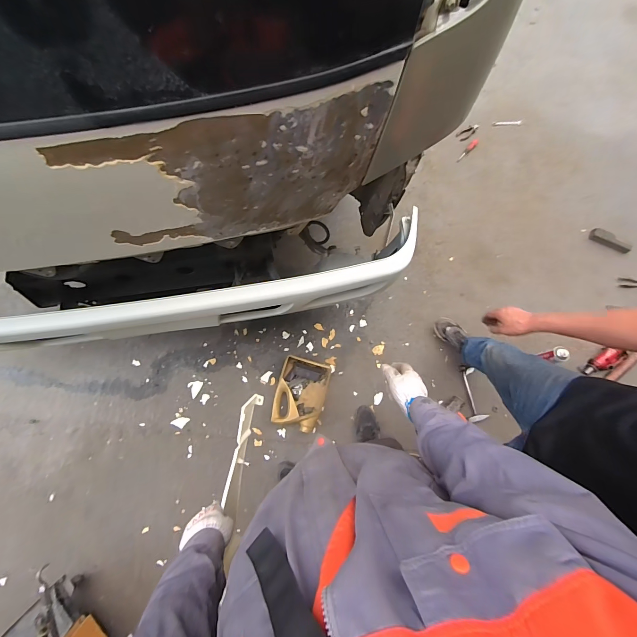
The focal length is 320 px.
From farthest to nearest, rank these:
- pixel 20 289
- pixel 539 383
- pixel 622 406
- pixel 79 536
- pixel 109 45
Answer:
pixel 79 536, pixel 20 289, pixel 539 383, pixel 622 406, pixel 109 45

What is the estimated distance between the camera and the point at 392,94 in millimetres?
462

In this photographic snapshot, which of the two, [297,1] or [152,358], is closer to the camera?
[297,1]

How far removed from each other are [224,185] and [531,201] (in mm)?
1799

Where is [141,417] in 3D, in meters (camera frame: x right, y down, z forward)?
(-0.754, 0.422, 1.366)

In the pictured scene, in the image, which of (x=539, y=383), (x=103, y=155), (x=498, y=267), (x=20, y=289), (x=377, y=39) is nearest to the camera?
(x=377, y=39)

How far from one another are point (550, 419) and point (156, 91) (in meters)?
0.90

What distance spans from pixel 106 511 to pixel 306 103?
1.54 m

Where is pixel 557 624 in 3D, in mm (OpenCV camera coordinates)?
(144, 185, 193)

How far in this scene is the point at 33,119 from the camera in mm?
384

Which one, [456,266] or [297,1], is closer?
[297,1]

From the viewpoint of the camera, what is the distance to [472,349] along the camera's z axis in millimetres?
1250

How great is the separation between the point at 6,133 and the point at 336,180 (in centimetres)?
45.8

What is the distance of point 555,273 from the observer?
5.439 ft

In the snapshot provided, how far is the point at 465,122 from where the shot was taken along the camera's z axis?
1.91m

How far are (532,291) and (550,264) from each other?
0.21m

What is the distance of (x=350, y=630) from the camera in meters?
0.21

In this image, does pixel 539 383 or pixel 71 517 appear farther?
pixel 71 517

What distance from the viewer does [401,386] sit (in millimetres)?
647

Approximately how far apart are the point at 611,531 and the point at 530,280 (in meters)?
1.63

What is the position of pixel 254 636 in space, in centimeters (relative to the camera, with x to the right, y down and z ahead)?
(-5.3, 26.3, 26.4)

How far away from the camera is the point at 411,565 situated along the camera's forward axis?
24.2cm

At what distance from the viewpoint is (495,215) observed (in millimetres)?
1748
